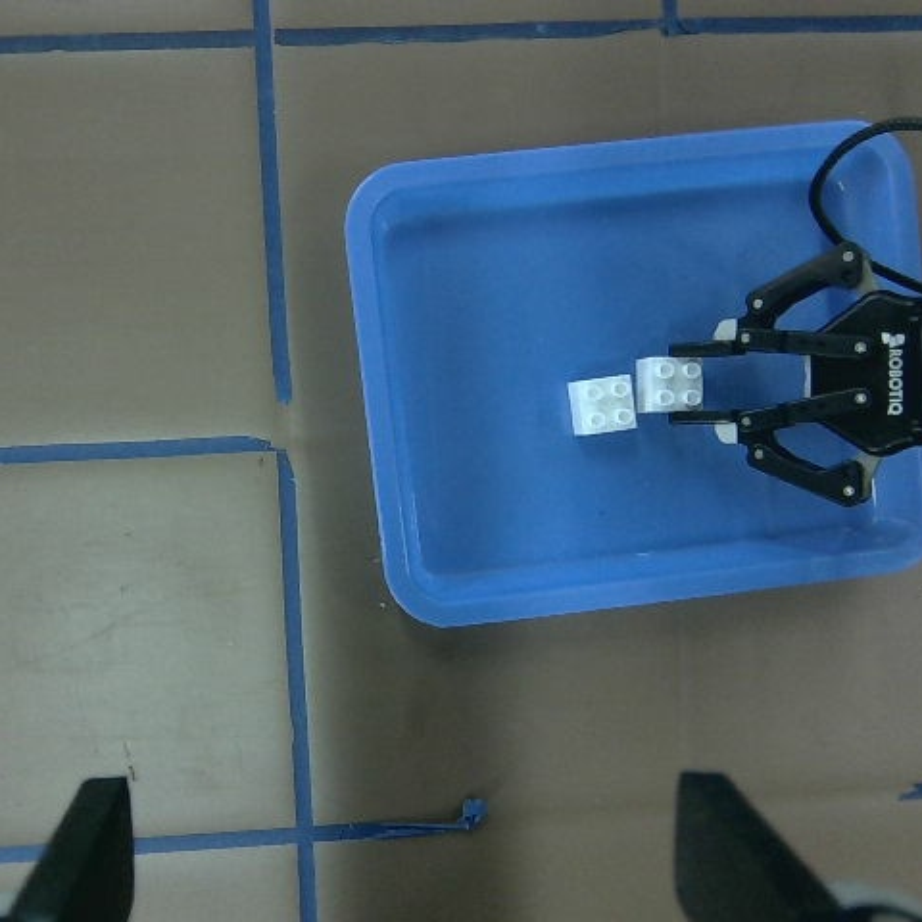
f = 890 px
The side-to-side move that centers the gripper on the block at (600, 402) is 5.4 inches right.
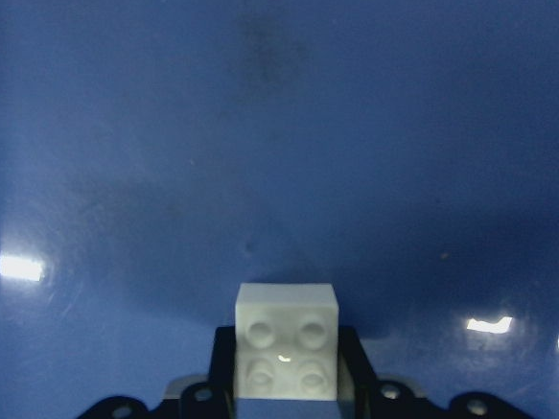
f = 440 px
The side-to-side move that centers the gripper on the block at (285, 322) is 0.1 inches left.
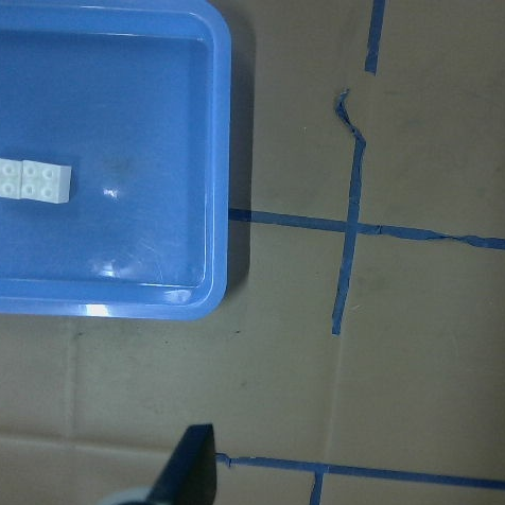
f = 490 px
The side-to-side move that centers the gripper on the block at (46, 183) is 9.9 inches left.
